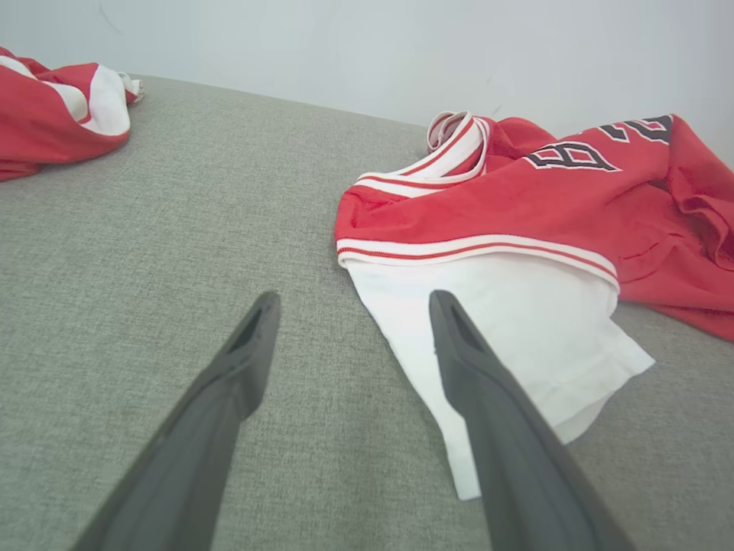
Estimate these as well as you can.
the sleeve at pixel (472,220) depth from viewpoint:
22 cm
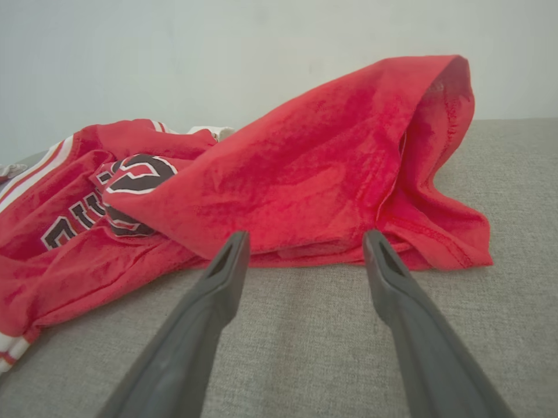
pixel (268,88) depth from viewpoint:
52 cm
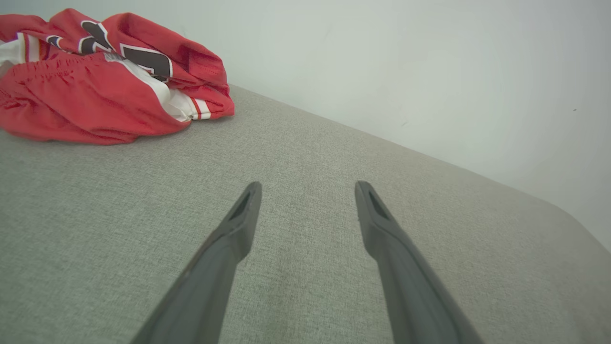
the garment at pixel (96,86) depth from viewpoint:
19 cm
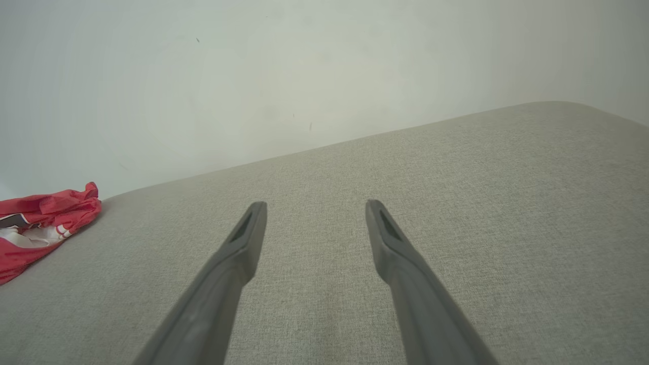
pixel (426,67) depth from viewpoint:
52 cm
